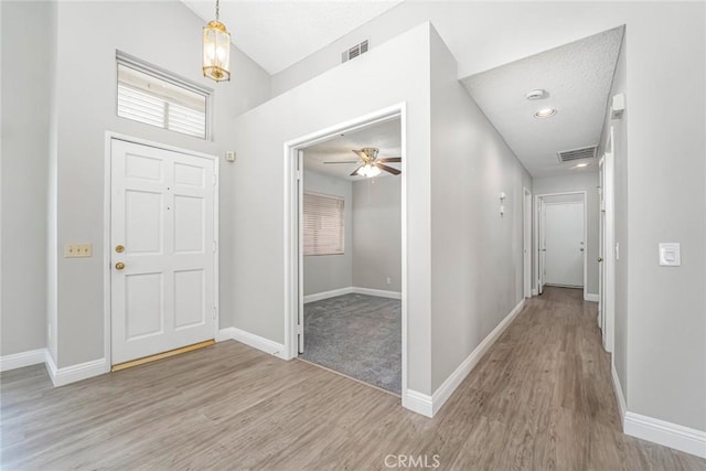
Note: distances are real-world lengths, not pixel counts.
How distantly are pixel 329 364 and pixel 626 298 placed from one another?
2.38 metres

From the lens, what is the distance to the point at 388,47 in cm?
229

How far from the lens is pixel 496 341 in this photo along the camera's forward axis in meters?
3.54

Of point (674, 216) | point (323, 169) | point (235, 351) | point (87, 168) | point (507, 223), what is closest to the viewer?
point (674, 216)

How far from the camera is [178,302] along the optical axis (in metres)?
3.20

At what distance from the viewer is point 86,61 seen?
264 cm

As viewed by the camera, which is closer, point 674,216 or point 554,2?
point 674,216

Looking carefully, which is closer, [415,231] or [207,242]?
[415,231]

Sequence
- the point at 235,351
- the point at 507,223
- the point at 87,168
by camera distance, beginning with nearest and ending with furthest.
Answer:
the point at 87,168 → the point at 235,351 → the point at 507,223

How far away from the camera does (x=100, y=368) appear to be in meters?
2.68

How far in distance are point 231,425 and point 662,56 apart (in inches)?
137

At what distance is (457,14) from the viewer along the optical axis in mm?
2787

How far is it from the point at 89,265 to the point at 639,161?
422 centimetres

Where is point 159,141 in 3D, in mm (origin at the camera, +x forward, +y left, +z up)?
(3074, 1986, 962)

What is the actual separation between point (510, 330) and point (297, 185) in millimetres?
3294

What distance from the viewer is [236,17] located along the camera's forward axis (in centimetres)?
350

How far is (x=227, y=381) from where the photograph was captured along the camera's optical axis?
258 centimetres

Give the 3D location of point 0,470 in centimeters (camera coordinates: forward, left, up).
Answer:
(158, 186, -124)

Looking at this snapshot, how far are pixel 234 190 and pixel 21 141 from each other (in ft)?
6.25

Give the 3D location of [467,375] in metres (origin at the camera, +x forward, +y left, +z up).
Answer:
(2.66, -1.01, -1.24)

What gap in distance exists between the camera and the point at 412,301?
216cm

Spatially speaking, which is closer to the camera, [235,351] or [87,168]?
[87,168]

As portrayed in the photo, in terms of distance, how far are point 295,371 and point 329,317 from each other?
6.24 feet
